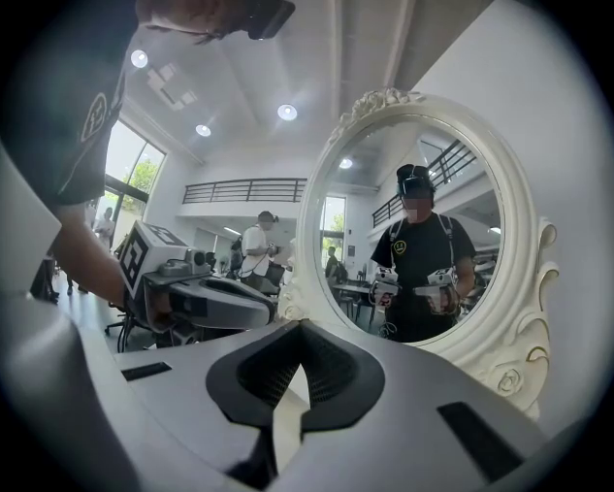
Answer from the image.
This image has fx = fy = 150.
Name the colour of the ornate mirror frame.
The ornate mirror frame is white.

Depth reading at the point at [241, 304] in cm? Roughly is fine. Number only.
12

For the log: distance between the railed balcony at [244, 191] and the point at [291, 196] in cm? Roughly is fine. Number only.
125

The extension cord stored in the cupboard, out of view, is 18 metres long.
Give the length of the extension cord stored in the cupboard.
The extension cord is 18 metres long.

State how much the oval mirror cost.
I can't tell from the photo how much the oval mirror cost.

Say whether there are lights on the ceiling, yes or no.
Yes, there are.

